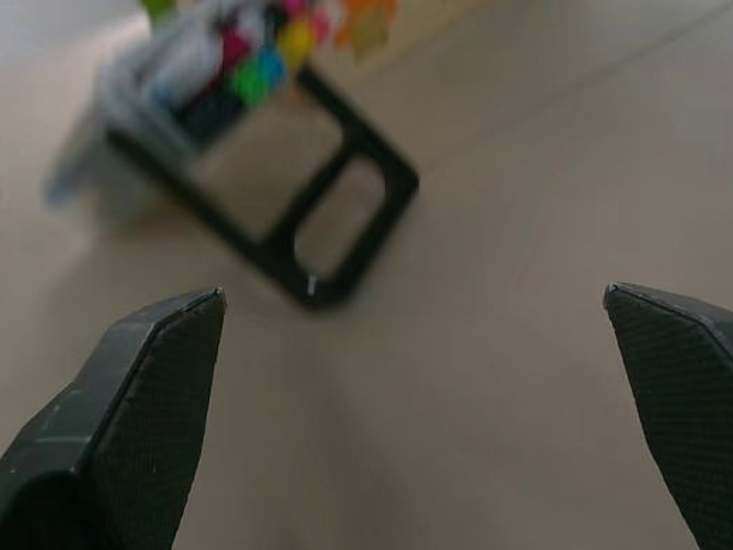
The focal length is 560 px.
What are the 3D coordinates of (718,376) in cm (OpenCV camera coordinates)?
(4.5, 1.3, 7.0)

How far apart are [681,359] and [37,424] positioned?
0.273 feet

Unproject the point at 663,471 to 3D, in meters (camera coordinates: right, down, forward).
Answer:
(0.045, 0.030, 0.084)

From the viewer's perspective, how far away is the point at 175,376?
0.076 meters

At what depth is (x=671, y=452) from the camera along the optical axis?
81 millimetres

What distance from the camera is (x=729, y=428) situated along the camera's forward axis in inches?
2.66

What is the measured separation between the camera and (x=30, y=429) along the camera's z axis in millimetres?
60

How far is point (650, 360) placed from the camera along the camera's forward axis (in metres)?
0.088

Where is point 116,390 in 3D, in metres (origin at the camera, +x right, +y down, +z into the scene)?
(-0.029, 0.013, 0.063)

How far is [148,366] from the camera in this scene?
6.8 centimetres

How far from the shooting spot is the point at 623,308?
0.098 m

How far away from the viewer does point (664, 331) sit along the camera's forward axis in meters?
0.083

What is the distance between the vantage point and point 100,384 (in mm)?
65

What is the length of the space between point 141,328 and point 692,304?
0.259 feet

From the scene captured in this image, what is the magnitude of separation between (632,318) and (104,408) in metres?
0.082
